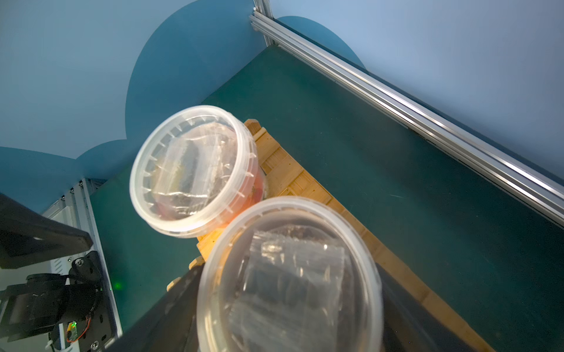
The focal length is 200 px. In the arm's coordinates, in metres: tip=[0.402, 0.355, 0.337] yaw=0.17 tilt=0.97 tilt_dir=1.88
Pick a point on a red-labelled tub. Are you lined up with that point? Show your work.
Red-labelled tub: pixel (191, 170)
Where the gripper would land if lowered straight down: (317, 279)
Offset right in the picture ≈ -0.045 m
Offset up in the picture ≈ 0.046 m
Picture right, in the arm's axes = (cos(yaw), sin(yaw)) = (cos(0.17), sin(0.17)) = (0.986, 0.169)
Picture up, in the arm's axes = (-sin(yaw), cos(yaw)) = (-0.169, 0.986)
Move = offset right × picture right + offset up × picture up = -0.045 × (0.986, 0.169) + 0.046 × (-0.169, 0.986) = (-0.052, 0.038) m
Goal = tip + move = (0.402, 0.355) + (-0.052, 0.038) = (0.350, 0.393) m
Distance to move = √((-0.052)² + 0.038²) = 0.064 m
Lined up (within 0.02 m)? 0.064 ≥ 0.02, so no
